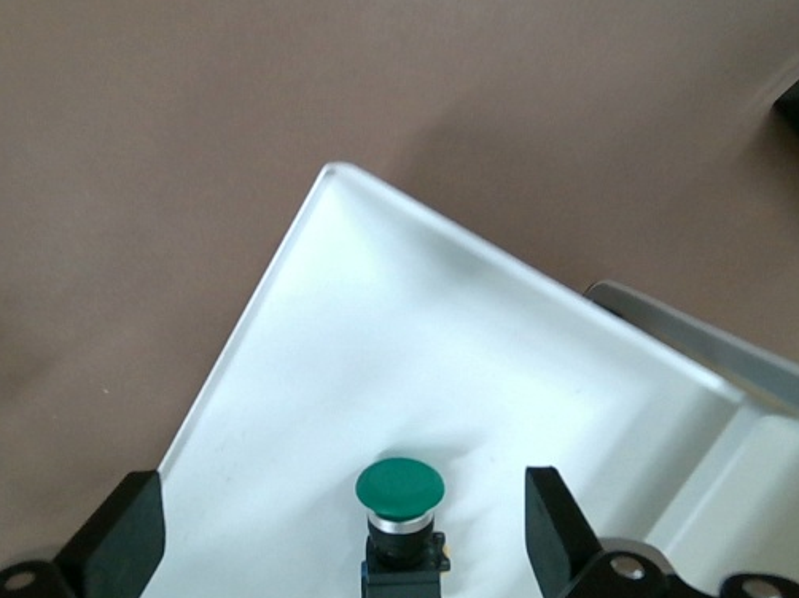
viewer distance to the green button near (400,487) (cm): 27.2
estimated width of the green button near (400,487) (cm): 3.9
